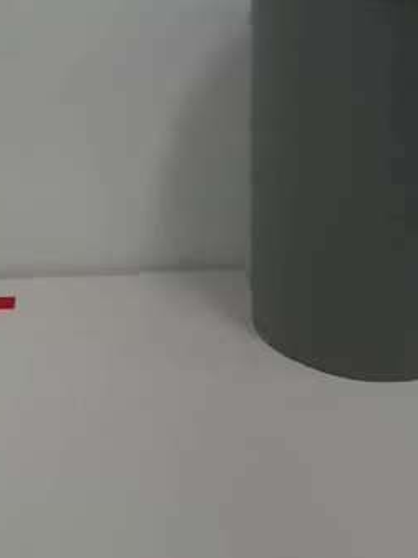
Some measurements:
A string stretched from the gray bin at [393, 170] to the surface at [52, 391] would measure 0.236 meters.
A string stretched from the surface at [408, 447] to the surface at [100, 30] would measure 0.336 meters.
A string stretched from the surface at [311, 231] to the surface at [87, 424] would measure 0.173 meters.
A string stretched from the surface at [203, 538] to the surface at [272, 221] would measure 0.203 meters.
The gray bin at [393, 170] lies at roughly 0.351 meters from the camera.
Looking at the surface at [100, 30] and the surface at [311, 231], the one further back is the surface at [100, 30].
From the look of it, the surface at [272, 221] is 0.417 meters from the camera.
Of the surface at [87, 424] and the surface at [203, 538], the shallower in depth is the surface at [203, 538].
